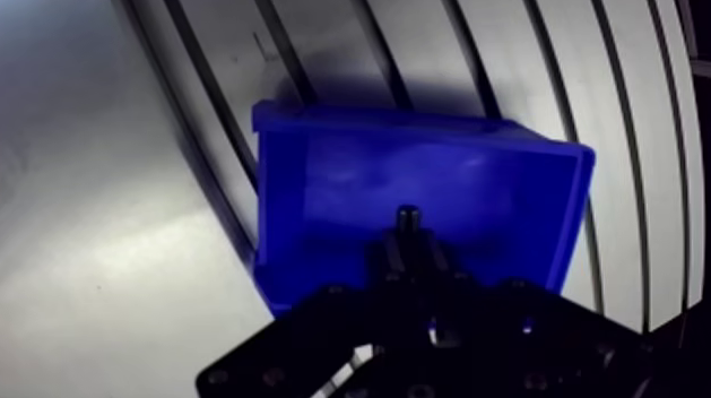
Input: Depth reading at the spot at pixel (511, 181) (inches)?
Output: approx. 10.5 in
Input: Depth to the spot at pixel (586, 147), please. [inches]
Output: approx. 7.3 in
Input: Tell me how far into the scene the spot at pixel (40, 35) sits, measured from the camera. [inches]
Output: approx. 8.3 in
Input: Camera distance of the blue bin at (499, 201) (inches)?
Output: approx. 10.7 in
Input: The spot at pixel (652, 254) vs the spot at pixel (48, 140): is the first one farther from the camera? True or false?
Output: true
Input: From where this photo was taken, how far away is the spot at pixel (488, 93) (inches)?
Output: approx. 10.1 in
